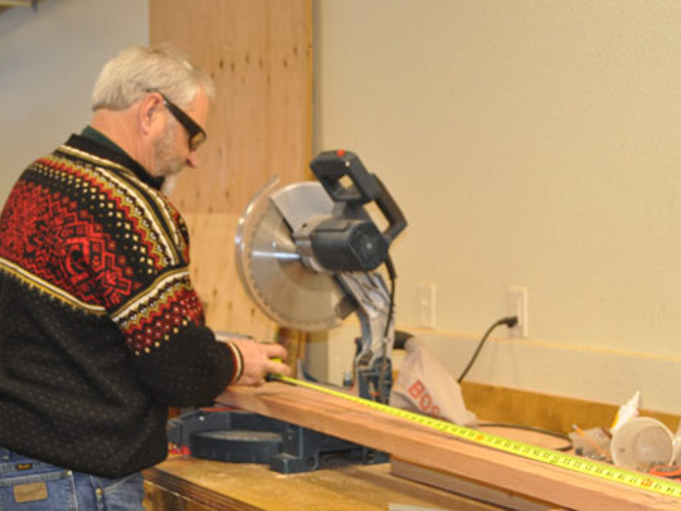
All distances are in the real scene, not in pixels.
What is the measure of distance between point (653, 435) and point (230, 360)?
0.83 meters

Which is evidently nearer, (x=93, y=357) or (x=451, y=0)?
(x=93, y=357)

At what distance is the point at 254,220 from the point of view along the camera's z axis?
2212mm

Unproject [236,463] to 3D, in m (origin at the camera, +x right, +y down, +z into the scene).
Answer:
(-0.24, 0.48, 2.28)

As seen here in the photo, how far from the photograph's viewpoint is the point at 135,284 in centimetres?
169

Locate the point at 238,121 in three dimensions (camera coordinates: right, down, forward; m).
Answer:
(-0.36, -0.47, 3.48)

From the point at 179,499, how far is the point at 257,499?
26 cm

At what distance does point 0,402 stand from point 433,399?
37.3 inches

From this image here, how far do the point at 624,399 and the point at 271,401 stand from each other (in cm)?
83

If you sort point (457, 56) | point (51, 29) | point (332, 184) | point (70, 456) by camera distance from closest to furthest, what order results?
point (70, 456), point (332, 184), point (457, 56), point (51, 29)

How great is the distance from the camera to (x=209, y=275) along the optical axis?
3438mm

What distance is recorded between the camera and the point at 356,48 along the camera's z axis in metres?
3.10

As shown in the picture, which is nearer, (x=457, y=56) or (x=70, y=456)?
(x=70, y=456)

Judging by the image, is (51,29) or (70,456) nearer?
(70,456)

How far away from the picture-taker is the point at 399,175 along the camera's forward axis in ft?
9.73

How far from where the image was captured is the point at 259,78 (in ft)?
11.1

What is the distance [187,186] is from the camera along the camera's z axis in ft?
12.3

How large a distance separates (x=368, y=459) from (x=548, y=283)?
2.18 ft

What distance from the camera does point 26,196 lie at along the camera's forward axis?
5.87 ft

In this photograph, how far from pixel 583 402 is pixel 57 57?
3.60 m

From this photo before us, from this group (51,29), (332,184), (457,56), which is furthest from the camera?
(51,29)

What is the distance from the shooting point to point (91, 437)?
1742 millimetres

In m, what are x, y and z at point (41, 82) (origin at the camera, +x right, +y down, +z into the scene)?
(-1.61, -0.93, 5.25)
